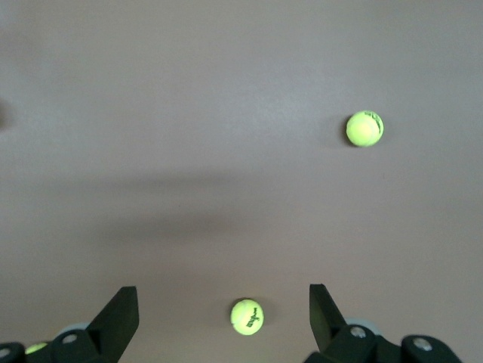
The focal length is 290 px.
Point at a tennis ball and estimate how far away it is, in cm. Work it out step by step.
Pixel: (364, 131)
Opposite edges: (364, 110), (364, 146)
Size in the image = 146 - 110 = 36 px
Physical size: about 6.5 cm
Distance from the camera = focal length * physical size / size in the image = 290 * 6.5 / 36 = 52.4 cm
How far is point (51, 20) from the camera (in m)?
0.550
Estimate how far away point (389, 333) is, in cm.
66.0
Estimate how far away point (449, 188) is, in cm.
60.7
